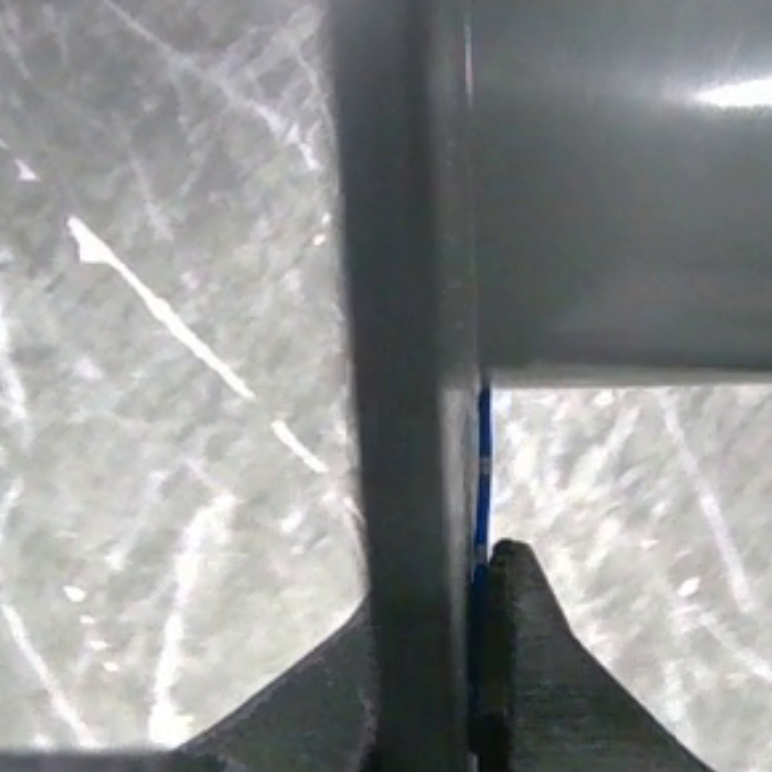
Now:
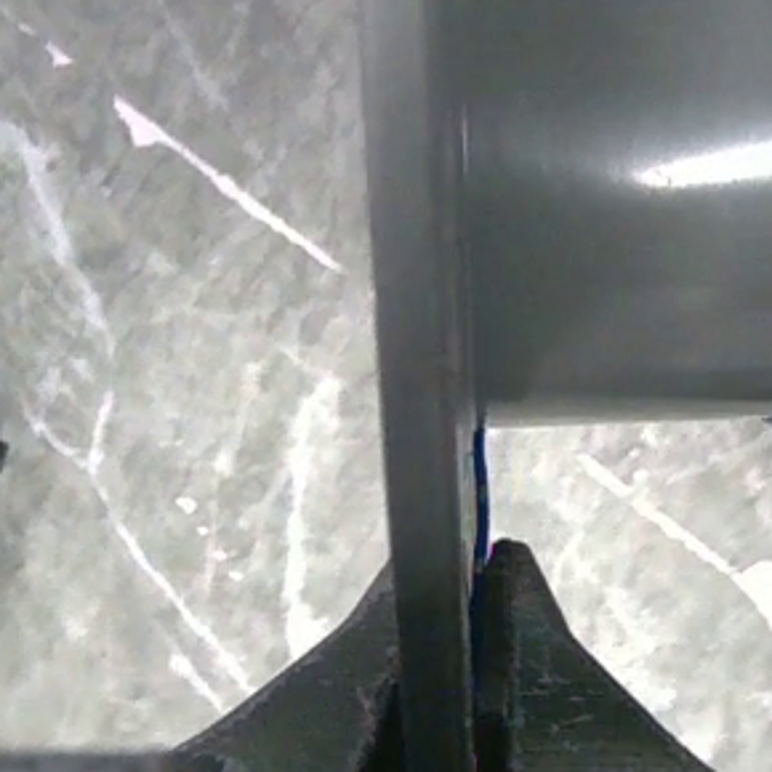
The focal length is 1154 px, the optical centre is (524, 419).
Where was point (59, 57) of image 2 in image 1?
[26, 172]
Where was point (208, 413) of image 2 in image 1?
[109, 512]
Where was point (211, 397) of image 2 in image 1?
[114, 497]
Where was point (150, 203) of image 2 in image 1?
[86, 314]
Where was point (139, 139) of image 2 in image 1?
[86, 256]
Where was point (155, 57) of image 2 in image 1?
[114, 186]
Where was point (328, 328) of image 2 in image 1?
[232, 449]
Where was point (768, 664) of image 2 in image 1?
out of view
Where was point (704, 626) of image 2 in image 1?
hidden
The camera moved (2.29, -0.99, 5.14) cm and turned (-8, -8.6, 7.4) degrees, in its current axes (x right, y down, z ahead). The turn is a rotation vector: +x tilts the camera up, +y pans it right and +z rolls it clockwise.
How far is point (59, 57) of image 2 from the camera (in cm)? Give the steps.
Same point in image 1: (26, 172)
Lens distortion: small
Corrected for the turn = (26, 172) rotated by (8, 8.6, -7.4) degrees = (170, 71)
Disparity in x = 170 - 59 = 111 px
Pixels from centre = 170 - 524 = -354 px
Depth = (focal length × move right - pixels from centre × move ahead) / disparity = (1154 × 2.29 - (-354) × 5.14) / 111 = (2642.66 - (-1819.56)) / 111 = 4462.22 / 111 = 40.2 cm
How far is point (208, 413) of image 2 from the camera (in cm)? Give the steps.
Same point in image 1: (109, 512)
Lens distortion: small
Corrected for the turn = (109, 512) rotated by (8, 8.6, -7.4) degrees = (301, 390)
Disparity in x = 301 - 208 = 93 px
Pixels from centre = 301 - 524 = -223 px
Depth = (focal length × move right - pixels from centre × move ahead) / disparity = (1154 × 2.29 - (-223) × 5.14) / 93 = (2642.66 - (-1146.22)) / 93 = 3788.88 / 93 = 40.7 cm
